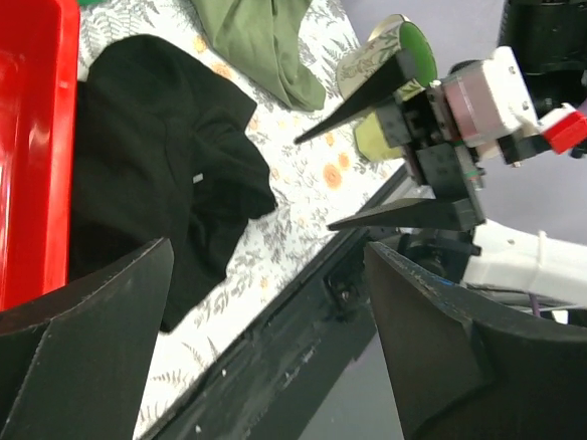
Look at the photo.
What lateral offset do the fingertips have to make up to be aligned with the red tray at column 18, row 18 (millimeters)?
174mm to the left
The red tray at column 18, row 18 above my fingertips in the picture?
yes
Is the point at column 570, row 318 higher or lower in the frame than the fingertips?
lower
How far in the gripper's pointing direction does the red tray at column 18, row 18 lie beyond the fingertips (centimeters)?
18.7cm
